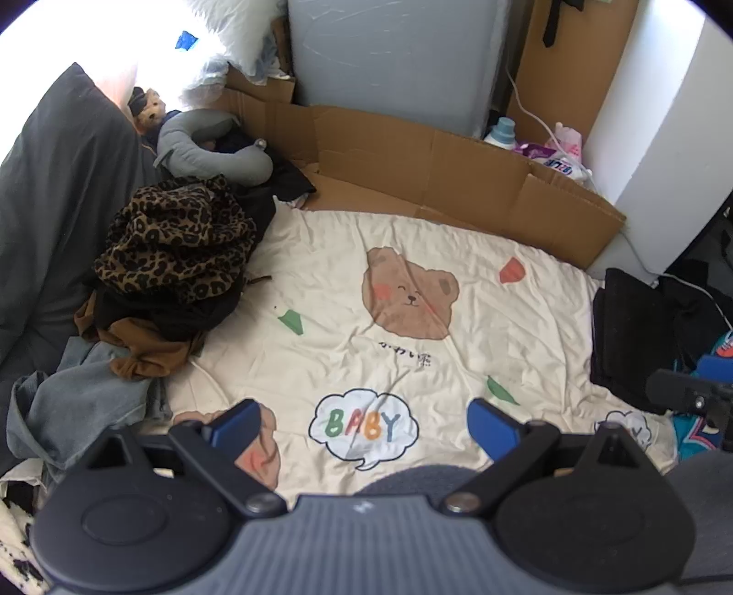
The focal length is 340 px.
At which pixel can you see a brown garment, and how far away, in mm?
[142,353], 410 mm

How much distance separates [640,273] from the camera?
504mm

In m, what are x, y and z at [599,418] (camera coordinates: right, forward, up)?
(0.376, 0.442, -0.182)

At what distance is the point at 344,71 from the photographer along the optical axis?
46.9 centimetres

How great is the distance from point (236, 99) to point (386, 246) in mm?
411

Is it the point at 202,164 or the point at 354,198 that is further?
the point at 354,198

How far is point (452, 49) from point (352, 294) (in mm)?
428

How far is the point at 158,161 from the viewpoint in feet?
1.47

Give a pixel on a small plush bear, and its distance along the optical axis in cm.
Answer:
[151, 110], 42.0 cm

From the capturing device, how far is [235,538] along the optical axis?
45 millimetres

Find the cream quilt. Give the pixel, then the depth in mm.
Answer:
(458, 275), 579 mm

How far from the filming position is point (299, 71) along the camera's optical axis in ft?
1.57

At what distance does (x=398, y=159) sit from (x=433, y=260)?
197 mm

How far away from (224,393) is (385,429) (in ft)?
0.81

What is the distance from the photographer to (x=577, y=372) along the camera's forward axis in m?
0.48

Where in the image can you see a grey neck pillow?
(206, 142)

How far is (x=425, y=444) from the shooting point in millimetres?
458

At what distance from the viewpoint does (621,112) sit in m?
0.40

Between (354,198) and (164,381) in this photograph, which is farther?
(354,198)

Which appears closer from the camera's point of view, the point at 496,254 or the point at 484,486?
the point at 484,486

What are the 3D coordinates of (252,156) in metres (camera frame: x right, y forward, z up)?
(-0.205, 0.544, 0.267)
